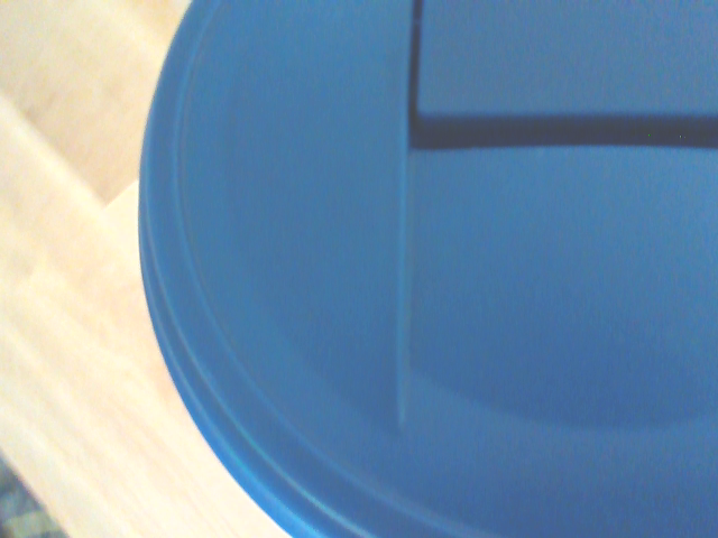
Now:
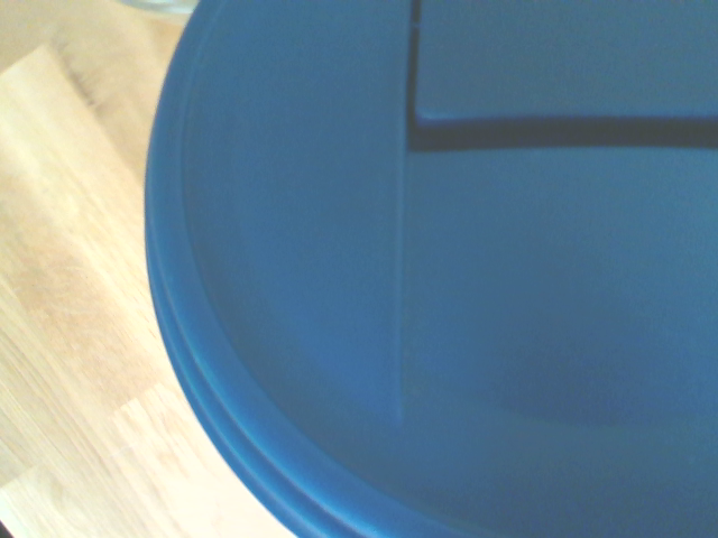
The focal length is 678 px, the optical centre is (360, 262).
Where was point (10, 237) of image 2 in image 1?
[146, 327]
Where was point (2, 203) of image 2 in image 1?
[137, 296]
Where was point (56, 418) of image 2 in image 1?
[202, 512]
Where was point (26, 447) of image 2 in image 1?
out of view
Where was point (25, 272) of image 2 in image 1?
[162, 360]
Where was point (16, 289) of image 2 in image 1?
[154, 379]
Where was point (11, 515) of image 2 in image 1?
out of view
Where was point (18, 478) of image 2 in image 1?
out of view
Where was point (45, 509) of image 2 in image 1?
out of view
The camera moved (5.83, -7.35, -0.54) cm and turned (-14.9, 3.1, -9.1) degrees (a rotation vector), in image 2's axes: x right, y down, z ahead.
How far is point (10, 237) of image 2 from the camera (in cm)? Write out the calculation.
Same point in image 1: (146, 327)
Lens distortion: small
Corrected for the turn = (146, 327) rotated by (14.9, -3.1, 9.1) degrees = (108, 110)
Shift in y = 110 − 237 = -127 px
Pixels from centre = 110 − 262 = -152 px
Depth = (focal length × move down − pixels from centre × move ahead) / shift = (678 × (-7.35) − (-152) × (-0.54)) / (-127) = (-4983.3 − 82.08) / (-127) = -5065.38 / (-127) = 39.9 cm
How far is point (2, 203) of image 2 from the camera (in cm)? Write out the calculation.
Same point in image 1: (137, 296)
Lens distortion: small
Corrected for the turn = (137, 296) rotated by (14.9, -3.1, 9.1) degrees = (100, 76)
Shift in y = 76 − 203 = -127 px
Pixels from centre = 76 − 262 = -186 px
Depth = (focal length × move down − pixels from centre × move ahead) / shift = (678 × (-7.35) − (-186) × (-0.54)) / (-127) = (-4983.3 − 100.44) / (-127) = -5083.74 / (-127) = 40.0 cm
